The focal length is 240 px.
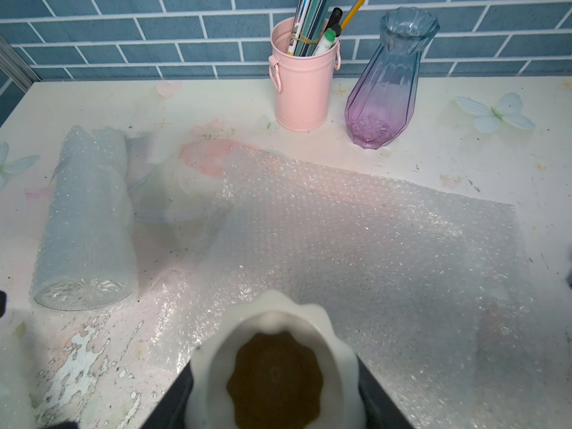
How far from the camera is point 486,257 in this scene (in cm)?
31.7

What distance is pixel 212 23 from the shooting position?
1.446ft

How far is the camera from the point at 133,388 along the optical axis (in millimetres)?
248

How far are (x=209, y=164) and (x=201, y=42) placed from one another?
250 mm

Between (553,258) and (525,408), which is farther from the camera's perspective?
(553,258)

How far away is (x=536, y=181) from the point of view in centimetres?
37.2

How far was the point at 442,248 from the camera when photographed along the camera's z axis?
32.2cm

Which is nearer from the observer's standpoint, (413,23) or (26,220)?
(413,23)

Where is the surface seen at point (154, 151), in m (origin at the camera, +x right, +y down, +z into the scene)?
(-0.230, -0.102, 0.407)

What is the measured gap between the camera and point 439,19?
434 mm

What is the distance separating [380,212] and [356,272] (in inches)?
3.61

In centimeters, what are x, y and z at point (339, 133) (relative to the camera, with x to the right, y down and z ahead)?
(8.8, -12.6, 42.0)

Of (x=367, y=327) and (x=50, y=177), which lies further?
(x=50, y=177)

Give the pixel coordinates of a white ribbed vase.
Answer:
(278, 304)

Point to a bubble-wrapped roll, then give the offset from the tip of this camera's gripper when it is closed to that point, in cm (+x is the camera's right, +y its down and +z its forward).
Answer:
[85,229], offset (-21.2, -3.8, 15.2)

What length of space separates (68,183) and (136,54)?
1.145ft

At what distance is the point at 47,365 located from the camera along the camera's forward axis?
0.256 metres

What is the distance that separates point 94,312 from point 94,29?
499 millimetres

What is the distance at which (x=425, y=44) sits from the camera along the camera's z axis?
27.8 cm
